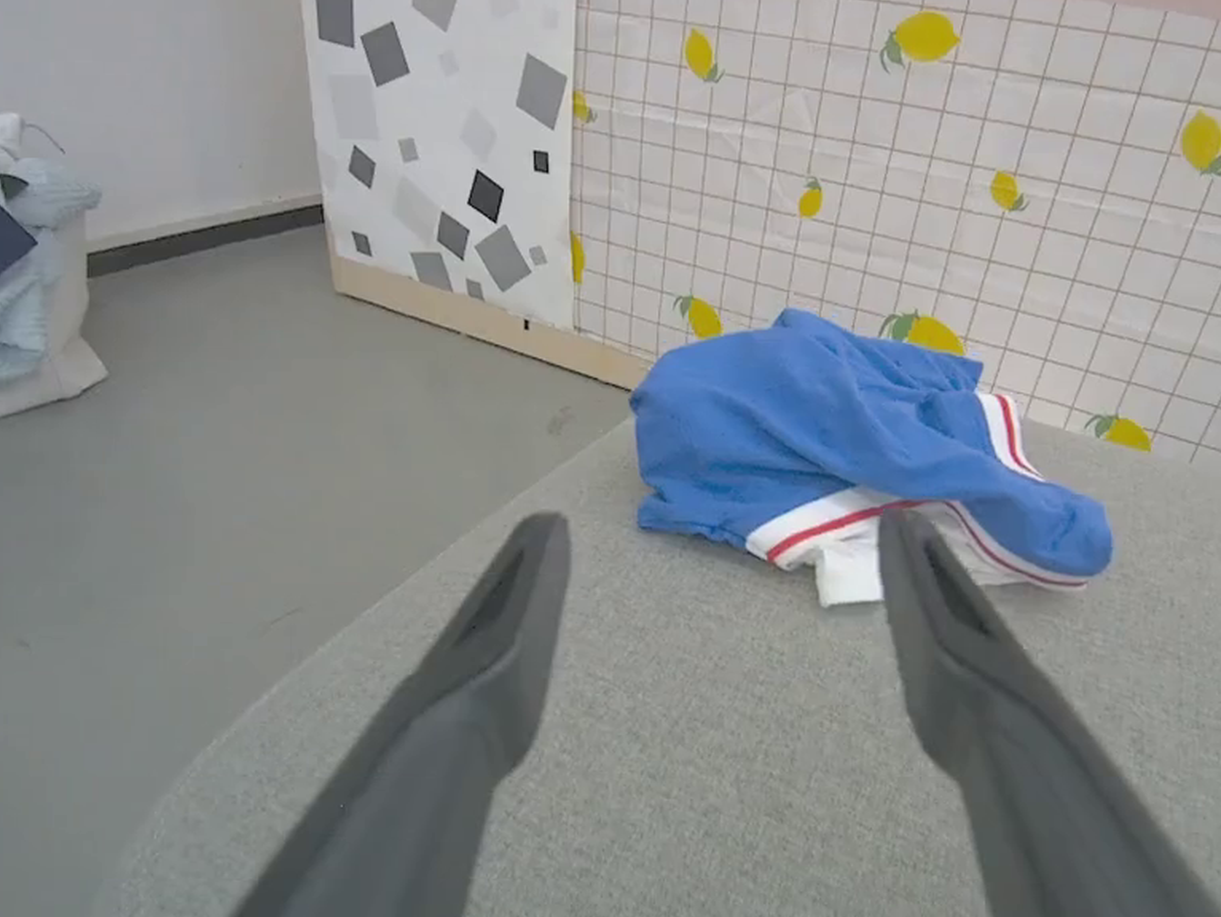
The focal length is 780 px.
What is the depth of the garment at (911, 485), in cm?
34.7
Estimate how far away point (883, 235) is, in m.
0.993
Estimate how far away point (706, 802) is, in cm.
25.6
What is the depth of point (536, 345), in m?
1.353
